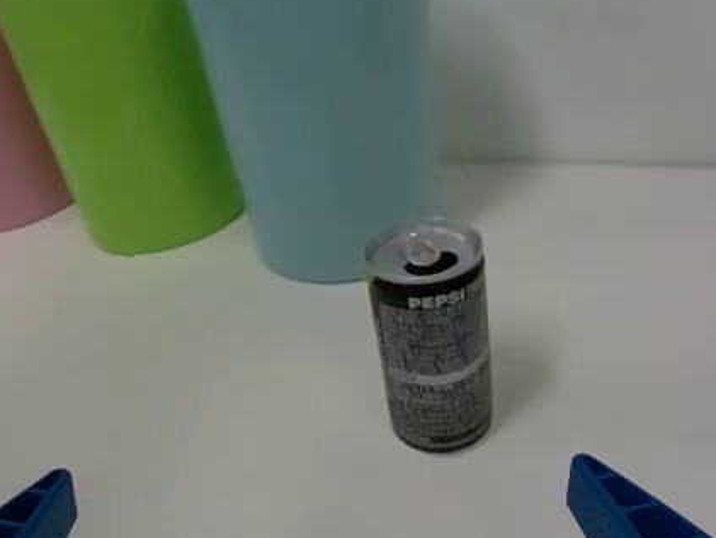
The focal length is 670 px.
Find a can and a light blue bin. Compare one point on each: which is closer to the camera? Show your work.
Can: at (431, 334), depth ≈ 28.4 cm
Light blue bin: at (322, 85), depth ≈ 39.6 cm
Comparison: 28.4 < 39.6
Closer: can
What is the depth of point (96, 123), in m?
0.505
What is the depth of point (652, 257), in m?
0.430
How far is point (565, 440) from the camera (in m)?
0.318
